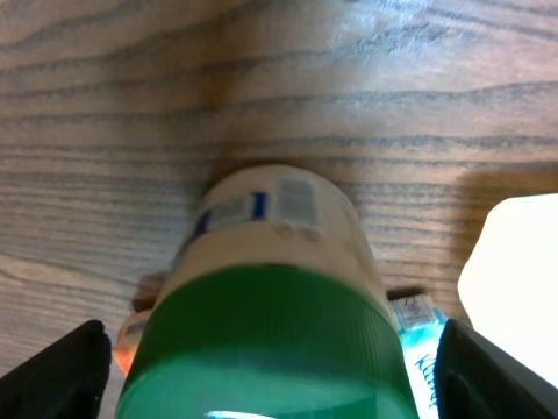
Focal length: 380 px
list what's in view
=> A green-capped container, a white object at the right edge, a light-blue and white printed item, a small orange object and two black gripper tips, over a wood-grain surface.
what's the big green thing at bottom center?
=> It looks like the cap of a bottle or jar.
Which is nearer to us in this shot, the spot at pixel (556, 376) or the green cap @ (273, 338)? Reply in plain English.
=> The green cap @ (273, 338) is nearer.
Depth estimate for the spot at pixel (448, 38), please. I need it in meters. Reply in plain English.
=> It's about 0.121 m away.
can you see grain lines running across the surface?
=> Yes, dark grain lines run across it.
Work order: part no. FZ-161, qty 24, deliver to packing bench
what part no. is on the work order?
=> The part number is FZ-161.
